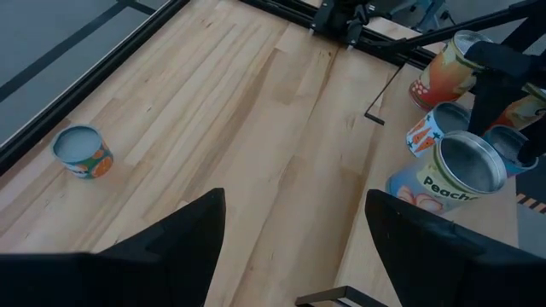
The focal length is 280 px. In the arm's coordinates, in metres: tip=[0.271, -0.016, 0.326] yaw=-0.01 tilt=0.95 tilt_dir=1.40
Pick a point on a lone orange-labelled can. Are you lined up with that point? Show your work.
Lone orange-labelled can: at (82, 151)
Where the gripper would land if lowered vertically: (232, 300)
Error right in the image ≈ -0.238 m
Error up in the image ≈ 0.182 m
Image right, in the arm's axes = (cos(yaw), sin(yaw)) = (cos(-0.01), sin(-0.01)) = (1.000, -0.010)
Image up, in the arm's axes = (-sin(yaw), cos(yaw)) = (0.010, 1.000)
Move = error right * image right + error up * image up = -0.238 * (1.000, -0.010) + 0.182 * (0.010, 1.000) = (-0.236, 0.184) m
Goal = tip + move = (0.271, -0.016) + (-0.236, 0.184) = (0.035, 0.168) m
Distance to move = sqrt((-0.236)^2 + 0.184^2) = 0.299 m
Lined up (within 0.02 m)? 0.299 >= 0.02, so no
